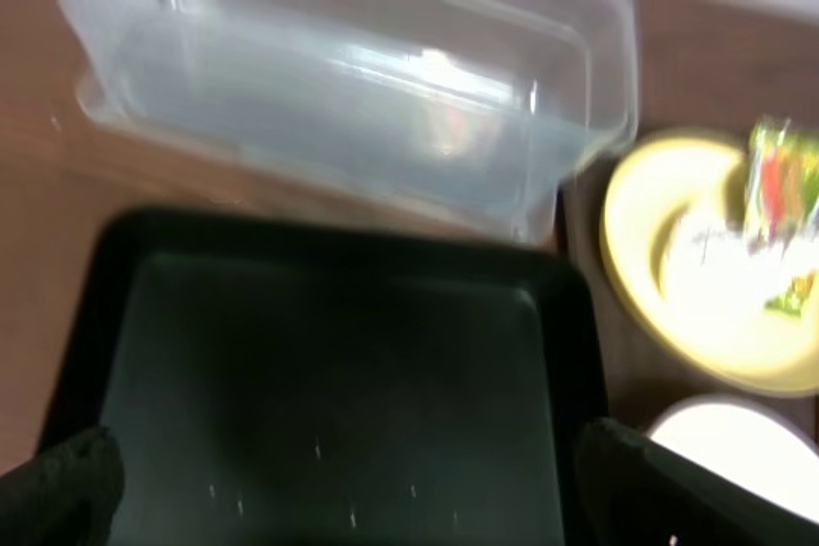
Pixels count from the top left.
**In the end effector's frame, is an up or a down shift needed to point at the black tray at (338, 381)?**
down

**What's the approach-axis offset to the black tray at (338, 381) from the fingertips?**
around 15.1cm

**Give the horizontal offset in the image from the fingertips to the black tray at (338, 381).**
left 0.3cm

